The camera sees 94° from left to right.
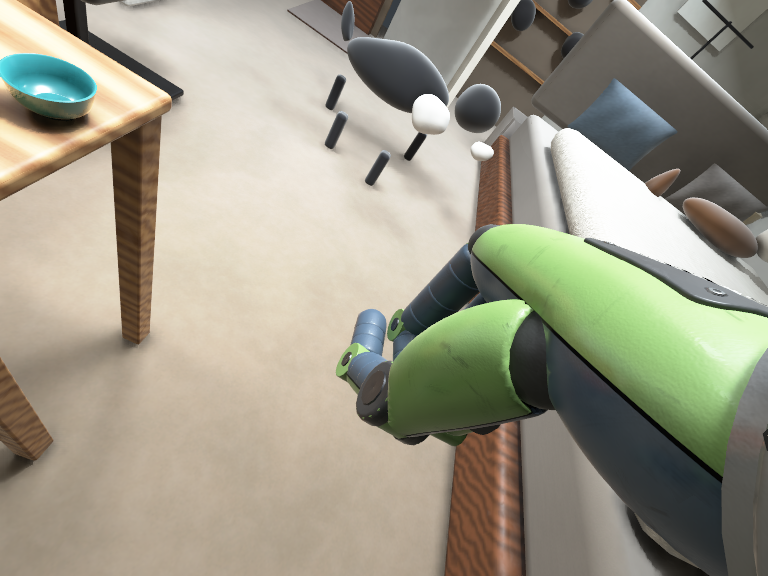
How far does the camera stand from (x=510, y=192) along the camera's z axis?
234.9 centimetres

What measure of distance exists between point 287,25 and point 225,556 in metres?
3.242

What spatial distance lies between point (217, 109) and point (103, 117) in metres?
1.563

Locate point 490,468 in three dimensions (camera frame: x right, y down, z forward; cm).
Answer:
(33.7, 57.1, 113.2)

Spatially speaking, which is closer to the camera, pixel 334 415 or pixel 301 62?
pixel 334 415

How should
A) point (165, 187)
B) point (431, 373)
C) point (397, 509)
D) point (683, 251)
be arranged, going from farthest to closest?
1. point (683, 251)
2. point (165, 187)
3. point (397, 509)
4. point (431, 373)

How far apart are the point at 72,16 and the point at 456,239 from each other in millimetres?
1923

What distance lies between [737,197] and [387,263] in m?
2.644

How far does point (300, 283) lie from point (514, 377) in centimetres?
141.2

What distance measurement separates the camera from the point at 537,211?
1825 millimetres

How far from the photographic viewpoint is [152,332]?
3.525 ft

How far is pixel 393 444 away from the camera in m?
1.253

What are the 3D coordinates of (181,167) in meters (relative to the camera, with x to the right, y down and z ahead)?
(-0.833, -0.495, 1.472)

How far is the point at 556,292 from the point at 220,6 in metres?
3.166

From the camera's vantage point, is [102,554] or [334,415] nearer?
[102,554]

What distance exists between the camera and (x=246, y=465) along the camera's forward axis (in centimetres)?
100.3

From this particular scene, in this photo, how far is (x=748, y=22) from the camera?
2.922 meters

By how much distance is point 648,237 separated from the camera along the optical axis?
64.25 inches

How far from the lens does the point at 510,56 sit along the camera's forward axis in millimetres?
3350

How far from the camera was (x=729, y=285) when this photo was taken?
1.888 m

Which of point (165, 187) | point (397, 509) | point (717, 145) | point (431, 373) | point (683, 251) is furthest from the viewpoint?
point (717, 145)

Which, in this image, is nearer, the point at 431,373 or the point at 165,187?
the point at 431,373

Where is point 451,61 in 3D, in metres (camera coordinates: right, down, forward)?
(0.683, -2.291, 3.622)
